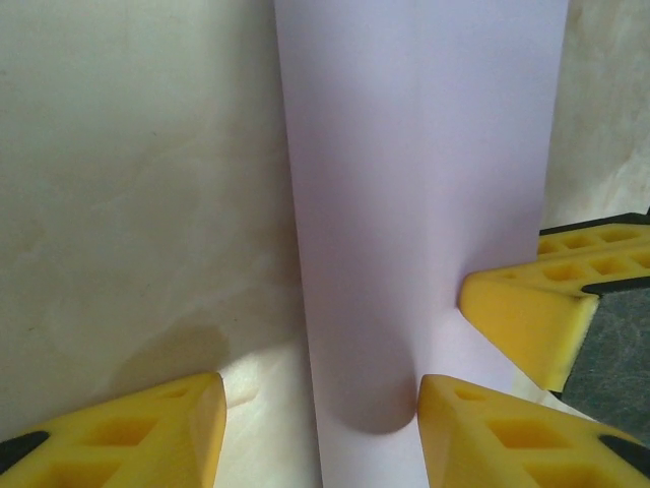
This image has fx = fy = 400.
(1) How far does point column 577, row 110 lie from the point of view of this shot?
Solution: 19.2 centimeters
(2) When you look at this photo, can you tell me which of the two, point column 481, row 151 or point column 407, row 214, is positioned farther away from the camera that took it?
Solution: Point column 481, row 151
(3) does point column 52, row 265 sit closer to the lens than point column 610, row 363 does
Solution: Yep
(4) How far into the scene is point column 355, row 257, counting from the camera?
Solution: 8.8 centimeters
(5) Determine the distance from point column 633, row 165 to point column 355, row 257.
Solution: 26.8 centimeters
(6) please estimate depth for point column 633, row 165
Solution: 25.9 centimeters
(7) what's the real distance point column 52, row 265 to point column 481, row 151
Solution: 11.0 centimeters
